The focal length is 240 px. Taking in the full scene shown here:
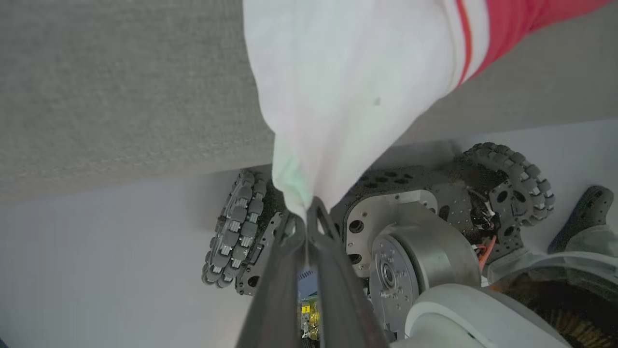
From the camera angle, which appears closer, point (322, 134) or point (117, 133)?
point (322, 134)

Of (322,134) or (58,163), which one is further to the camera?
(58,163)

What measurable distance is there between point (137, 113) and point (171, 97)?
20mm

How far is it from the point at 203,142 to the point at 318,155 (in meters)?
0.07

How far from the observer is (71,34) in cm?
9.2

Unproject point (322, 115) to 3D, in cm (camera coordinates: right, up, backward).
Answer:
(0.6, 2.2, -9.8)

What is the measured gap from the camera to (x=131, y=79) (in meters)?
0.10

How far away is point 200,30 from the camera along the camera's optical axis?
97mm

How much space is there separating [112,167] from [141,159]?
0.75 inches

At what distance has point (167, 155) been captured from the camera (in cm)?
13.5

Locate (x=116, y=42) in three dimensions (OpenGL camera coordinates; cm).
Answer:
(-8.1, 5.3, -9.6)

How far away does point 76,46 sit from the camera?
0.10 metres

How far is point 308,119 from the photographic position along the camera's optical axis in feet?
0.33

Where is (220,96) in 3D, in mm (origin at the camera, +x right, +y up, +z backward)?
(-43, 35, -115)

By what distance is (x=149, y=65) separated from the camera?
0.336 feet

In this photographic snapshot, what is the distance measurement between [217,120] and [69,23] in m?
0.07

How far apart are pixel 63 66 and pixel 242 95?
0.257 feet

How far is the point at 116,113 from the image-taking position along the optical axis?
0.372ft

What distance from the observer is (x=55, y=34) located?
0.299ft

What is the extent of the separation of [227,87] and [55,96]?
8.1 centimetres

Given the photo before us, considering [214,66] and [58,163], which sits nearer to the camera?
[214,66]
